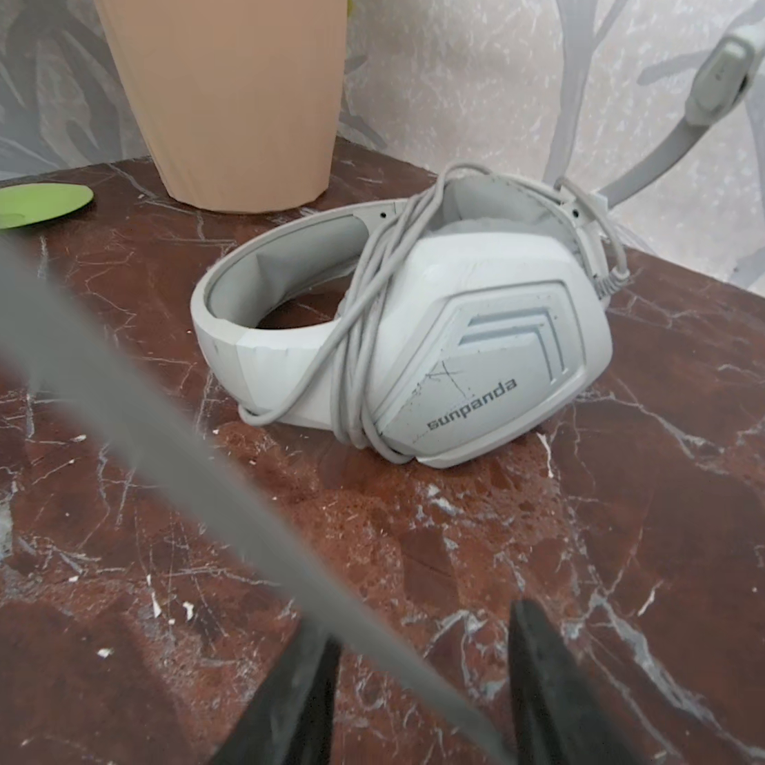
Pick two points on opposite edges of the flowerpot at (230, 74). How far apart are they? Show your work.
Actual span ≈ 16.7 cm
Endpoints: (119, 74), (343, 74)
Span in pixels = 343 - 119 = 224 px
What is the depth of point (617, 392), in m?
0.276
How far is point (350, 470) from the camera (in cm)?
21.4
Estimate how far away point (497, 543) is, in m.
0.193
